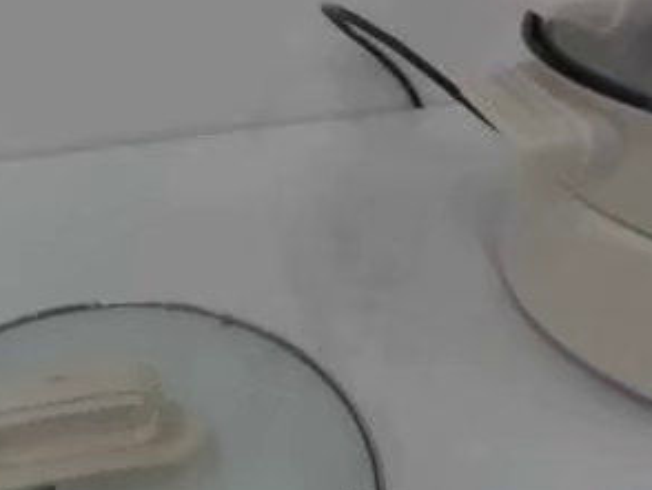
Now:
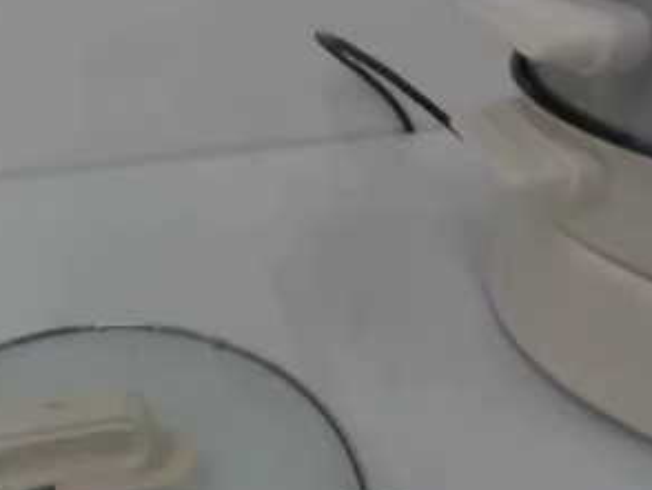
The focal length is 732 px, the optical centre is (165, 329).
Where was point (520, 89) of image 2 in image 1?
[532, 53]
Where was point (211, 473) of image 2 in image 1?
[220, 447]
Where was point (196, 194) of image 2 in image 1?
[201, 170]
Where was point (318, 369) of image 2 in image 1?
[327, 343]
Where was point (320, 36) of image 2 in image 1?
[326, 8]
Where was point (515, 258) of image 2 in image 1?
[527, 228]
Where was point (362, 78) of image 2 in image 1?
[368, 51]
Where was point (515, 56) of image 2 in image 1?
[528, 18]
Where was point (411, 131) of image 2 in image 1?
[420, 106]
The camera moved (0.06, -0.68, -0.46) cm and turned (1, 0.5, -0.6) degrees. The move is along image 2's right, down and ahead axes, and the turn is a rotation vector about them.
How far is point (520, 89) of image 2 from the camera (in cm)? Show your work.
In image 1: (532, 53)
Lens distortion: small
Without the rotation = (532, 53) rotated by (-1, -0.5, 0.6) degrees = (525, 72)
Parallax in y = 72 − 89 = -17 px
Pixels from centre = 72 − 329 = -257 px
Depth = (focal length × move down − pixels from centre × move ahead) / parallax = (732 × (-0.68) − (-257) × (-0.46)) / (-17) = (-497.76 − 118.22) / (-17) = -615.98 / (-17) = 36.2 cm
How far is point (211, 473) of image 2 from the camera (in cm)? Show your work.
In image 1: (220, 447)
Lens distortion: small
Without the rotation = (220, 447) rotated by (-1, -0.5, 0.6) degrees = (212, 461)
Parallax in y = 461 − 473 = -12 px
Pixels from centre = 461 − 329 = 132 px
Depth = (focal length × move down − pixels from centre × move ahead) / parallax = (732 × (-0.68) − 132 × (-0.46)) / (-12) = (-497.76 − (-60.72)) / (-12) = -437.04 / (-12) = 36.4 cm
